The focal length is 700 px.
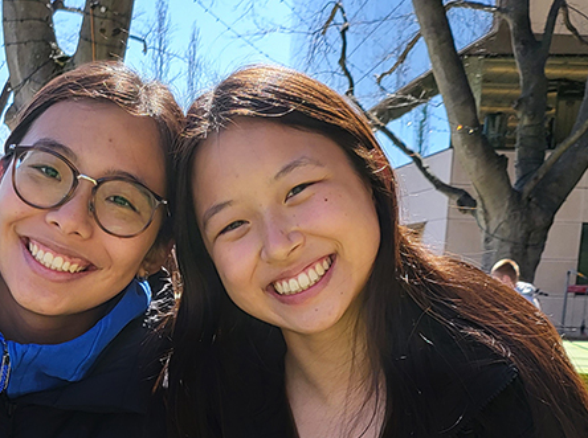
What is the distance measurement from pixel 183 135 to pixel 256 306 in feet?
1.41

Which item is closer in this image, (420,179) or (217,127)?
(217,127)

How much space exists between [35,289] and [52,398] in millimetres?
238

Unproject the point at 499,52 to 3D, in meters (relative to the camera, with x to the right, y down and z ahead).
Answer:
(4.19, -3.41, 16.06)

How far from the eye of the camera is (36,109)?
1587 mm

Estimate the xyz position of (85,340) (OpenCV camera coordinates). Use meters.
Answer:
(-0.45, 0.26, 1.45)

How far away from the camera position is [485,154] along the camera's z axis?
22.8 ft

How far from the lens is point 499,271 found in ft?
21.2

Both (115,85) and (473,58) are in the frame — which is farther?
(473,58)

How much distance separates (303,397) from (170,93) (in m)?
0.79

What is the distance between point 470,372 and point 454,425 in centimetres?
11

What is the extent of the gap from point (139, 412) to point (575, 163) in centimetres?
680

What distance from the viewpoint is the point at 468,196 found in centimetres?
765

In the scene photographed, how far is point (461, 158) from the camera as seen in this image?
723 cm

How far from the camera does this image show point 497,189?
7.04 meters

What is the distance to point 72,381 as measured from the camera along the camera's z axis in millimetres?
1411

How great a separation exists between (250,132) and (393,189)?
0.37 meters

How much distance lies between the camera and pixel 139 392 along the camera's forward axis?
1434 millimetres

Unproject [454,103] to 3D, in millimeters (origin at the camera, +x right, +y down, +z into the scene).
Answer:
(1434, -1030, 6935)

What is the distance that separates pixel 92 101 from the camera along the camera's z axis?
60.4 inches

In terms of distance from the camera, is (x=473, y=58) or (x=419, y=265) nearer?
(x=419, y=265)
